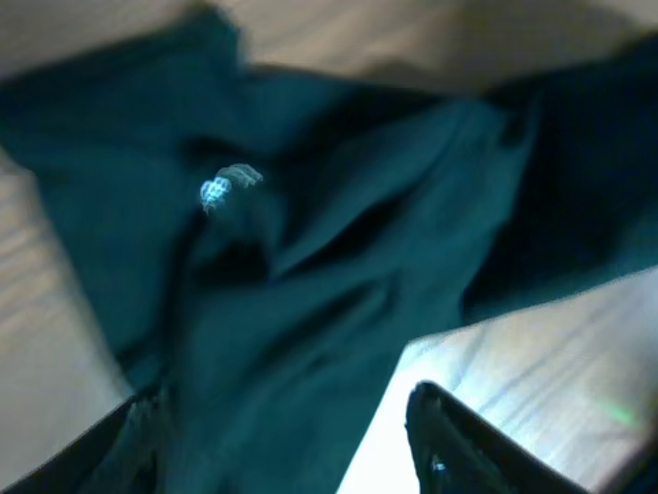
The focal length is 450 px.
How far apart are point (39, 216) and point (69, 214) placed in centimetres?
1.5

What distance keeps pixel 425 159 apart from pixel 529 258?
0.323 feet

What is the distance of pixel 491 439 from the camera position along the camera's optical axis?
7.1 centimetres

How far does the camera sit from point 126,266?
0.234 metres

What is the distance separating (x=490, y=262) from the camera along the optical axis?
31.3cm

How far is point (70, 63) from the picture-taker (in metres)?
0.220

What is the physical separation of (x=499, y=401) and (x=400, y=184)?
0.185 m

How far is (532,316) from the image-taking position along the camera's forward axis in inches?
13.44

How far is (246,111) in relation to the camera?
10.01 inches

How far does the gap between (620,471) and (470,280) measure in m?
0.229

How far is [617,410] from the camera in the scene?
0.381m

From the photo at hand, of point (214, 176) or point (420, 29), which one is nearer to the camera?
point (214, 176)

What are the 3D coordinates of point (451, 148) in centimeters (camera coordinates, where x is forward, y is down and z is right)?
(28.5, -6.1, 7.6)

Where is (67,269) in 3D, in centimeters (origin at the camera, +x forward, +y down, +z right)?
(22.5, 1.2, -13.9)

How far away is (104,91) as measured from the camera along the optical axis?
227 mm

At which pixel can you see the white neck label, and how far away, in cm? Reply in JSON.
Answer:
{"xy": [211, 192], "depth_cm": 24.6}

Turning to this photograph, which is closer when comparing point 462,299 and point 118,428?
point 118,428
